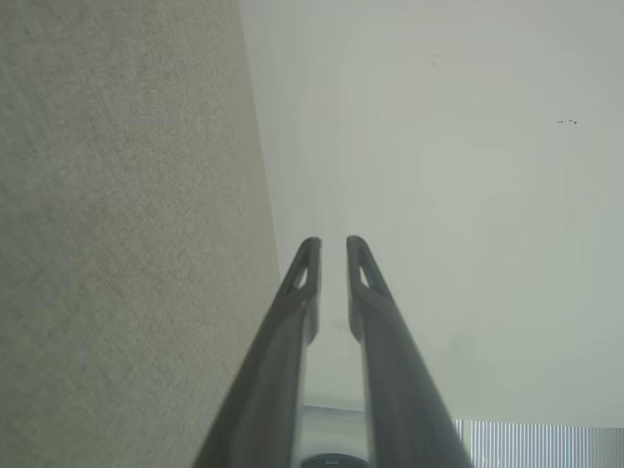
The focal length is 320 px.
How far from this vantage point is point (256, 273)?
347mm

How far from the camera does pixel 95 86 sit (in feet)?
0.466

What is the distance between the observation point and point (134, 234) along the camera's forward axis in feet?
0.566

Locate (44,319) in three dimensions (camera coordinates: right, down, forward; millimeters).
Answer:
(-104, 33, 132)

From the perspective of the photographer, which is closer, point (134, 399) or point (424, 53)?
point (134, 399)

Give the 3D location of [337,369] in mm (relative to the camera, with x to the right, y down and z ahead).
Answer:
(85, 443, 1050)

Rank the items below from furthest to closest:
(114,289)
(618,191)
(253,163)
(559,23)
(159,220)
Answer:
(618,191)
(559,23)
(253,163)
(159,220)
(114,289)

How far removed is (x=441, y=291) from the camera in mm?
788

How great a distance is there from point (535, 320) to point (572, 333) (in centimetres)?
11.0

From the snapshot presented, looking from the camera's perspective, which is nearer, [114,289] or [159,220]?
[114,289]

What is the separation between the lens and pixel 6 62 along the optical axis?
0.355 ft

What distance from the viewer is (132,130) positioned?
16.5 cm

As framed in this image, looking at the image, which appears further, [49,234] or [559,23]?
[559,23]

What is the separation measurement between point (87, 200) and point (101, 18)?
8.0 cm

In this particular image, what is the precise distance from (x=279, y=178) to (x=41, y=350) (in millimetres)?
560

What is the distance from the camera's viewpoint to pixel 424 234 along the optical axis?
2.276 feet

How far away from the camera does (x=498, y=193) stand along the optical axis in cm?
60.7

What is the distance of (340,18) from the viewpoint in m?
0.481

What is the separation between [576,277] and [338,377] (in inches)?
30.03

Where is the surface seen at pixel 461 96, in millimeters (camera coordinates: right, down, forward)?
(255, -237, 515)

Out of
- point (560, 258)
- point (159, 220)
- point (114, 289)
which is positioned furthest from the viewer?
point (560, 258)

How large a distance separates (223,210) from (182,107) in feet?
0.281

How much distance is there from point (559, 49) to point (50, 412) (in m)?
0.691
